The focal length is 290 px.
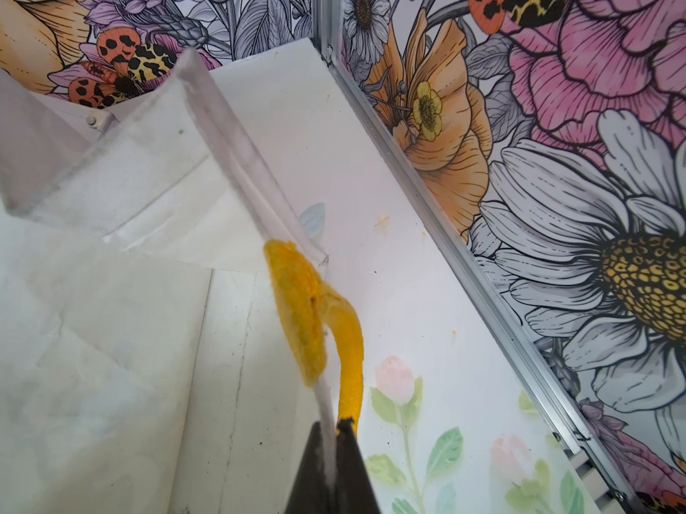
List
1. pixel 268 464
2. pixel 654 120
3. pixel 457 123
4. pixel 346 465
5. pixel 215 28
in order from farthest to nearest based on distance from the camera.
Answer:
pixel 215 28, pixel 457 123, pixel 268 464, pixel 654 120, pixel 346 465

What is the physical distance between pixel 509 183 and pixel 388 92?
9.73 inches

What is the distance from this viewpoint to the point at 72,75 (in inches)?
14.82

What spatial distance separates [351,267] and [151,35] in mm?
406

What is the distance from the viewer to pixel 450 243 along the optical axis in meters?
0.430

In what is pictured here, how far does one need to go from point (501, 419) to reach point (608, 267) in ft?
0.569

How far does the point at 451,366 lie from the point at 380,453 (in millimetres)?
115

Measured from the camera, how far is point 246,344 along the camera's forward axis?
31.3cm

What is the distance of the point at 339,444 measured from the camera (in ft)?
0.259

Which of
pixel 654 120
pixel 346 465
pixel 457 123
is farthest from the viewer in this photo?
pixel 457 123

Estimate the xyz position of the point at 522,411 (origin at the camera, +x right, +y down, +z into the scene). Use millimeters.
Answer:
(194, 158, 317)

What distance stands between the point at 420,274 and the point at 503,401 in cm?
15.6

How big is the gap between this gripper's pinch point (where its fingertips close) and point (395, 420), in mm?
242

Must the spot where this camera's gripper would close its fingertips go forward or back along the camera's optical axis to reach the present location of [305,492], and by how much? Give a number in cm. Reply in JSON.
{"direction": "back", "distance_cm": 2.9}

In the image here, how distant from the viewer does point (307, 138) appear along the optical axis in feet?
1.408

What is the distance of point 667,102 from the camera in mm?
201

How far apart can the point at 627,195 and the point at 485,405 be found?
0.221 meters

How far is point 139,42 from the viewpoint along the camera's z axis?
1.285 ft

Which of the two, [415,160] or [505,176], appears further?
[415,160]

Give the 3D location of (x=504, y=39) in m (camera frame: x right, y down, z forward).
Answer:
(0.144, -0.181, 0.273)

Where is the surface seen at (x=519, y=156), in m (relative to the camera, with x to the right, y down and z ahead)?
(0.178, -0.094, 0.305)

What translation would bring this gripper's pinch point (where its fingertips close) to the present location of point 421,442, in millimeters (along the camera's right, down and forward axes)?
(85, 127, 204)

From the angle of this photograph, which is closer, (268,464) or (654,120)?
(654,120)

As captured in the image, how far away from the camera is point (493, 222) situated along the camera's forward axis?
1.212 feet

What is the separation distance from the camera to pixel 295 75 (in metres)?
0.470

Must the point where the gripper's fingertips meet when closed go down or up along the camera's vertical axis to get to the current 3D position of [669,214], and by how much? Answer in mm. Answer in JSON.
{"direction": "up", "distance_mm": 83}

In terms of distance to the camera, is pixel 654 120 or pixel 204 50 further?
pixel 204 50
